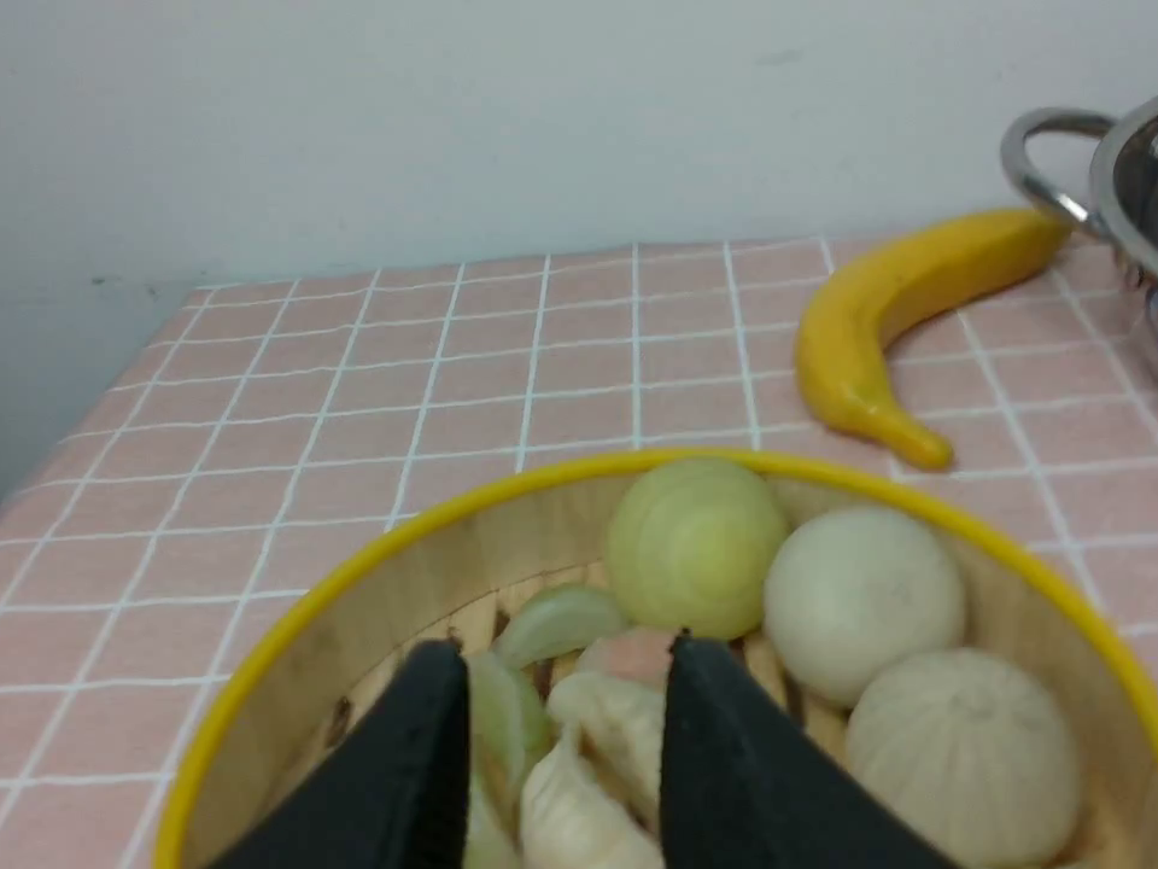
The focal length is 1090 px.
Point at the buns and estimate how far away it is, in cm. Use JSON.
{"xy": [858, 596], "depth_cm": 29.4}
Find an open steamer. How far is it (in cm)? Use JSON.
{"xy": [384, 579], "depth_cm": 34.8}
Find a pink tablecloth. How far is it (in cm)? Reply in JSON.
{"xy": [490, 361], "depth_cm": 52.6}
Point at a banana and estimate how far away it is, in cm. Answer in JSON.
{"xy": [889, 315], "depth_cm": 46.6}
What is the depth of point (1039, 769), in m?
0.247
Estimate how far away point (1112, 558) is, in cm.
35.7
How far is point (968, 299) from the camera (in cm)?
49.8
